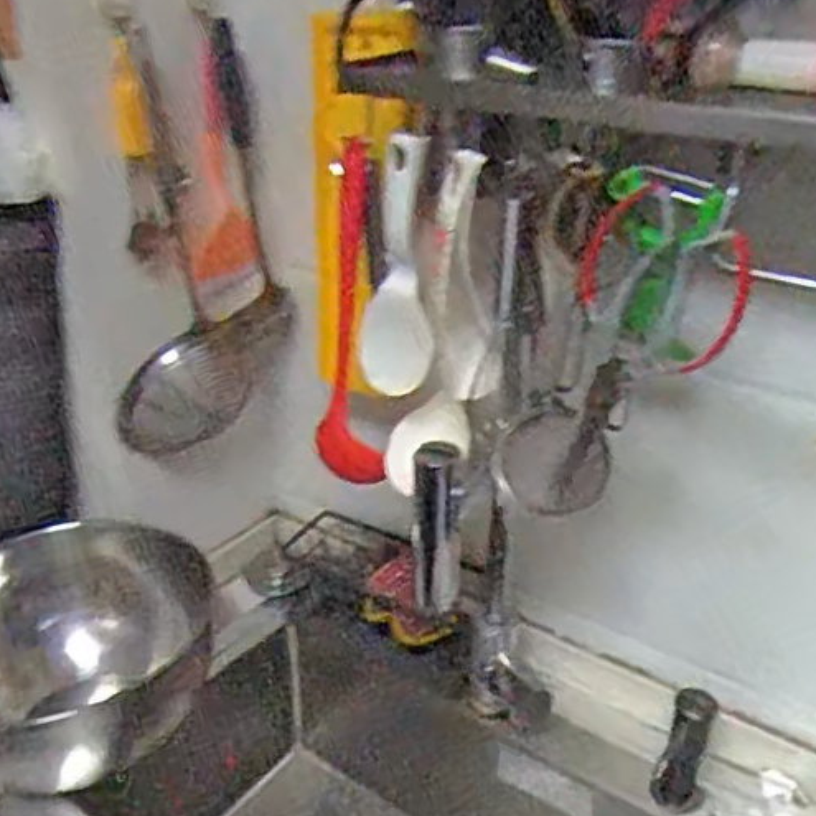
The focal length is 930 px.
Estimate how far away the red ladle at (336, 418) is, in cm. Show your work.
Opposite edges: (344, 144), (364, 484)
Actual size: about 29.5 cm
Size in pixels = sqrt((364 - 344)^2 + (484 - 144)^2) = 341 px
Distance = focal length * actual size / size in pixels = 930 * 29.5 / 341 = 80.5 cm
